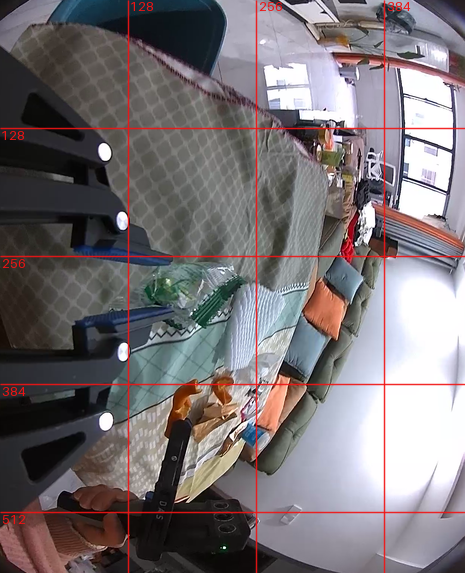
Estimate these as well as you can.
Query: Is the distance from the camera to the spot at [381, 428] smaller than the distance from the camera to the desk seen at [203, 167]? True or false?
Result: False.
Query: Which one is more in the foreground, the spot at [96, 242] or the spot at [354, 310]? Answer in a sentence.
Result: Depth-wise, of the spot at [96, 242] and the spot at [354, 310], the nearer is the spot at [96, 242].
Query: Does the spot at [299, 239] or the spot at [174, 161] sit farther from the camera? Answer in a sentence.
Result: In terms of distance to the camera, between the spot at [299, 239] and the spot at [174, 161] the larger belongs to the spot at [299, 239].
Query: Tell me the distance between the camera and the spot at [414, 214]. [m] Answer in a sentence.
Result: The range from the camera to the spot at [414, 214] is 3.26 m.
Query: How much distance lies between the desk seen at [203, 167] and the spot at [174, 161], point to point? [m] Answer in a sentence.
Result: The distance of the desk seen at [203, 167] from the spot at [174, 161] is about 0.03 m.
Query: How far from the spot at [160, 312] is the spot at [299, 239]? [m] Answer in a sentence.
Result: The distance separating the spot at [299, 239] and the spot at [160, 312] is roughly 0.28 m.
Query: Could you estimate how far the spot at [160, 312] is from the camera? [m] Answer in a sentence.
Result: In camera coordinates, the spot at [160, 312] has a depth of 0.10 m.
